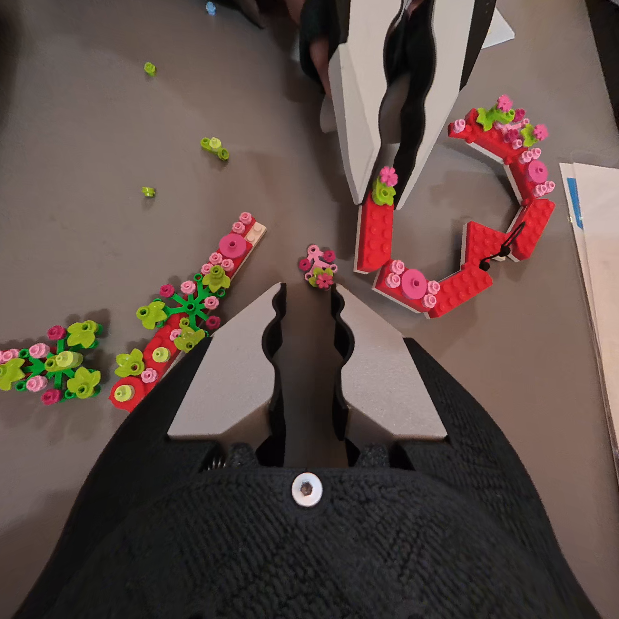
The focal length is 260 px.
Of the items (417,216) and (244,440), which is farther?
(417,216)

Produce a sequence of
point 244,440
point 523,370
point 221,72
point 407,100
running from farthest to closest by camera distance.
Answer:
point 221,72 > point 523,370 > point 407,100 > point 244,440

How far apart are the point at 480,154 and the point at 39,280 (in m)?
0.31

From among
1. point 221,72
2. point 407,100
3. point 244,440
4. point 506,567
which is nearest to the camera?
point 506,567

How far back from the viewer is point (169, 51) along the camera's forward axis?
0.662ft

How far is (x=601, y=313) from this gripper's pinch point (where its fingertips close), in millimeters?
194

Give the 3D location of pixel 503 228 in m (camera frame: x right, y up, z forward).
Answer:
(0.137, 0.057, 0.183)

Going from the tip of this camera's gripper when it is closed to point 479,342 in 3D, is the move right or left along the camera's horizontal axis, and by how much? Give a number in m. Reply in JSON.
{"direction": "right", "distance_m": 0.106}

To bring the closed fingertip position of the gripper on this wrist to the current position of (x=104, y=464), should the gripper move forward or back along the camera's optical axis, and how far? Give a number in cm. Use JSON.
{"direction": "back", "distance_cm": 9.5}

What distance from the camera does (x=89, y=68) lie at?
193mm

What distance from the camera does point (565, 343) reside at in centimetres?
16.5

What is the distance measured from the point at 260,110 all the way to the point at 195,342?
0.586 feet

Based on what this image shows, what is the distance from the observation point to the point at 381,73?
0.12 meters

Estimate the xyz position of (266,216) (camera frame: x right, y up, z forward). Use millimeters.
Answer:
(-29, 62, 174)

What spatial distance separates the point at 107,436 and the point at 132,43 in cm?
28.2

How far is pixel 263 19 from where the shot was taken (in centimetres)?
21.5

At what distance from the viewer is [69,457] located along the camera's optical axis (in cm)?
13.3

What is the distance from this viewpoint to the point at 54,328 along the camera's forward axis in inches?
5.26

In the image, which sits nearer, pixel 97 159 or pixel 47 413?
pixel 47 413

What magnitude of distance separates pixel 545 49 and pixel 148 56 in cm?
33.6

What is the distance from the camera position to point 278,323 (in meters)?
0.10

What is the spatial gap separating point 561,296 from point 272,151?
0.22 m

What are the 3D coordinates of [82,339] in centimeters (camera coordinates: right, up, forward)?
(-11.7, -1.6, 13.4)

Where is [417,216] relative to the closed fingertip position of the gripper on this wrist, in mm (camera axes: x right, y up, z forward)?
(75, 51, 28)

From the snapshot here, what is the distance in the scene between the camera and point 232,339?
9.5 centimetres

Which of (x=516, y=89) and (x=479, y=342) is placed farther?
(x=516, y=89)

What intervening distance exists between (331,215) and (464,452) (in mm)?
154
